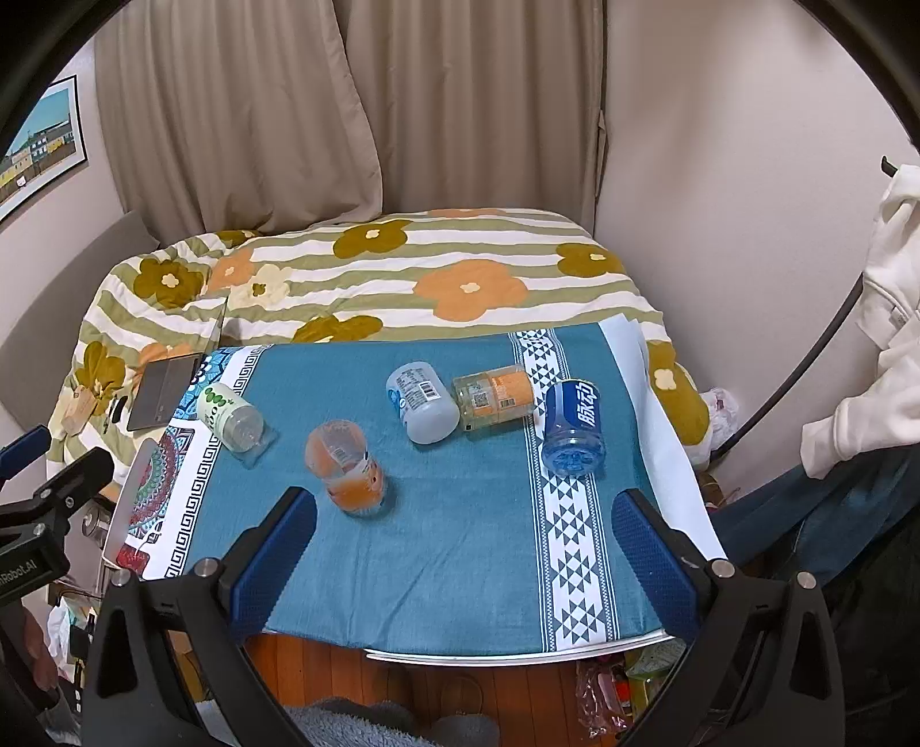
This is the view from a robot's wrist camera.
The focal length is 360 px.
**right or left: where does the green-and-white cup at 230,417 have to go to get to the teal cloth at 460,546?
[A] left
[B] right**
[B] right

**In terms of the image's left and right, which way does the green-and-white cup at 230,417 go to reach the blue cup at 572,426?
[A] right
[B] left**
[A] right

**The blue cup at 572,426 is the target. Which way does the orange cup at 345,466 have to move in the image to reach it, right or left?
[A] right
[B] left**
[A] right

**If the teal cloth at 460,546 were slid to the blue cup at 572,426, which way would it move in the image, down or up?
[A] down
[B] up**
[B] up

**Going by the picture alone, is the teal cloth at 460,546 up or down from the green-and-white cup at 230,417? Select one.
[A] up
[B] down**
[B] down

